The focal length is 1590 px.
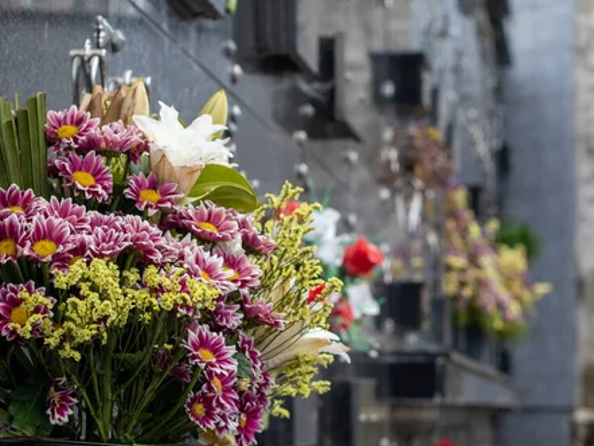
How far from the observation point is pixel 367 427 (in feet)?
23.5

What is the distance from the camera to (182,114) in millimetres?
4059

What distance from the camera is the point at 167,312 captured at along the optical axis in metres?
2.32

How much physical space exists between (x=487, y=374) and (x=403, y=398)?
148 inches

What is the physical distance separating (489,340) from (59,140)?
418 inches

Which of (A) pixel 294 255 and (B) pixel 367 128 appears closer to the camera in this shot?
(A) pixel 294 255

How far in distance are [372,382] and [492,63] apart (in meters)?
9.26

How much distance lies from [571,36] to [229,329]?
1607 cm

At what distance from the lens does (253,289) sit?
2.54 m

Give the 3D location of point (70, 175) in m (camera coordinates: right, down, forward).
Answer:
(-0.34, -0.07, 2.40)

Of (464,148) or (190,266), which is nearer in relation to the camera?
(190,266)

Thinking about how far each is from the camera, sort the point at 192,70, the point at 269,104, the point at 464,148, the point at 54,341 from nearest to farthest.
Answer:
the point at 54,341
the point at 192,70
the point at 269,104
the point at 464,148

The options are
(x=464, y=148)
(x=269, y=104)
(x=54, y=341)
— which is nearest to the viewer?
(x=54, y=341)

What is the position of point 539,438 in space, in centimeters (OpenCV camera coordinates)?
(263, 234, 1714)

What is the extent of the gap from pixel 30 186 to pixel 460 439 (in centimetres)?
986

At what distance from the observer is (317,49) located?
608 cm

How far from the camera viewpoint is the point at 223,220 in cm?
248

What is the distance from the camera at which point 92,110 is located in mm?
2599

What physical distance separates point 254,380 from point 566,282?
50.7 feet

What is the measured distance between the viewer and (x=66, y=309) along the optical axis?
227 cm

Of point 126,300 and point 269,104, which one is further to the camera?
point 269,104

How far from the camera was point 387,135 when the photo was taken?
8333mm

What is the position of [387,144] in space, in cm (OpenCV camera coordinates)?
(48, -42, 839)
